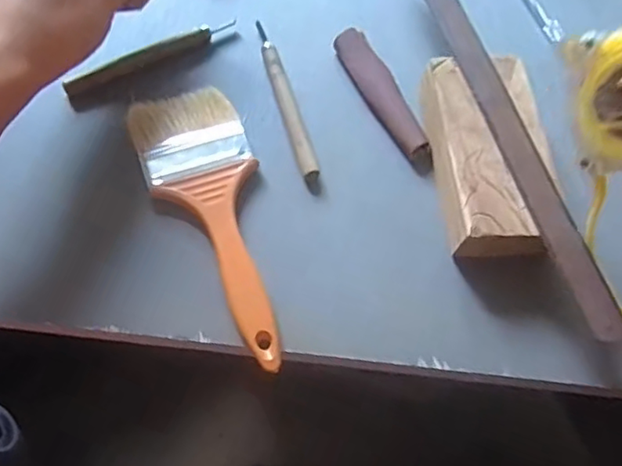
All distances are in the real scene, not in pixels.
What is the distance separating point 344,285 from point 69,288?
160mm

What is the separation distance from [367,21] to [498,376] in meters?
0.265

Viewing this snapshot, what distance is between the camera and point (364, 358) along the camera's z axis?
336mm

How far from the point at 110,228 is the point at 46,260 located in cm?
4.3

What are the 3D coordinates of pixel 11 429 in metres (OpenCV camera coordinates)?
(-0.221, 0.145, 0.426)

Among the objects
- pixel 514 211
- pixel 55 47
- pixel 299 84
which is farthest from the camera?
pixel 299 84

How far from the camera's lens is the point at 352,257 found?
1.198ft

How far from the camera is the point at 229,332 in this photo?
13.04 inches

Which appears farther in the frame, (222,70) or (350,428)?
(350,428)

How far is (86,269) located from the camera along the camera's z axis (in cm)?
34.7

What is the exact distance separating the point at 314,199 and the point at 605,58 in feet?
0.543

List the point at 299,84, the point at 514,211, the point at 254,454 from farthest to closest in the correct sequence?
the point at 254,454 → the point at 299,84 → the point at 514,211

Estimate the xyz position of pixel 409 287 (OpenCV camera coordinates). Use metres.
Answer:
(0.055, 0.031, 0.359)

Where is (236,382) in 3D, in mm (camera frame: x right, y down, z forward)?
(-69, 137, 554)

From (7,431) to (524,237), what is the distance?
373 mm

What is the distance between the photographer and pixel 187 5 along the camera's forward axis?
441mm

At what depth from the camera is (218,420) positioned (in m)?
0.545

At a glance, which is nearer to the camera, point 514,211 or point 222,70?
point 514,211

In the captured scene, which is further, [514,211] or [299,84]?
[299,84]

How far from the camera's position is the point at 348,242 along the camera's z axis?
369 millimetres

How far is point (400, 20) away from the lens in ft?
1.487

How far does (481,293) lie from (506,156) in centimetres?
8.0

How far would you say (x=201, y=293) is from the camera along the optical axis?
341mm
